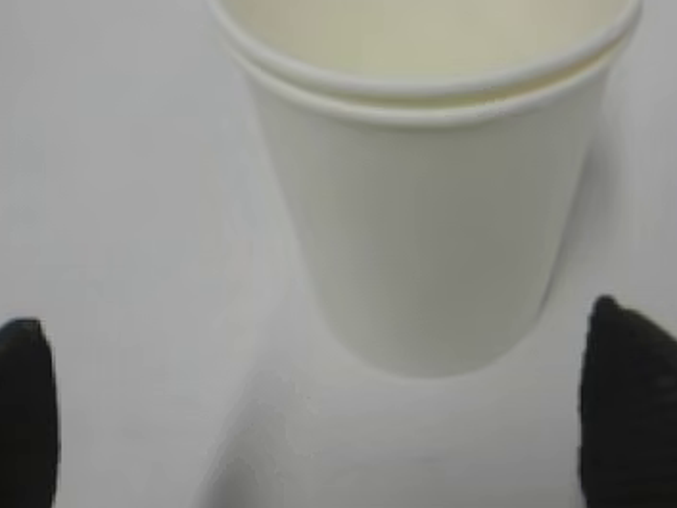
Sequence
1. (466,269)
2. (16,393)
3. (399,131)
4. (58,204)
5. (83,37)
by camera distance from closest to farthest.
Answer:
(16,393), (399,131), (466,269), (58,204), (83,37)

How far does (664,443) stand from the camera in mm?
99

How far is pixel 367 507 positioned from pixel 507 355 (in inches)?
1.82

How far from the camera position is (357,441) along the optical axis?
0.200 meters

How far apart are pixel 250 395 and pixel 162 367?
0.023m

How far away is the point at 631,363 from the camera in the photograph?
10.7cm

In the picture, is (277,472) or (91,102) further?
(91,102)

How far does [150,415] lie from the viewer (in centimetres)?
20.9

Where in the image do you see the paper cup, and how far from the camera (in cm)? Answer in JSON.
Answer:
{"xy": [428, 115], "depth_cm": 14.0}

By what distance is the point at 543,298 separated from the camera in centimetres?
21.8

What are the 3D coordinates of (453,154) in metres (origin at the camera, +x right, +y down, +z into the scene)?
(0.018, -0.016, 0.149)

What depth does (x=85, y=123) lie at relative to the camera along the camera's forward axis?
0.903ft

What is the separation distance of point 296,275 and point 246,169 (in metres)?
0.041

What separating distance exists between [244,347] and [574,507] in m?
0.078

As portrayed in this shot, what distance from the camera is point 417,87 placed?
138 millimetres

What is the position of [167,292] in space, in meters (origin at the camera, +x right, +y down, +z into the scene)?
(-0.042, 0.009, 0.231)

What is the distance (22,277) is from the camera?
0.238 metres

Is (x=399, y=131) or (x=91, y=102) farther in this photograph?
(x=91, y=102)
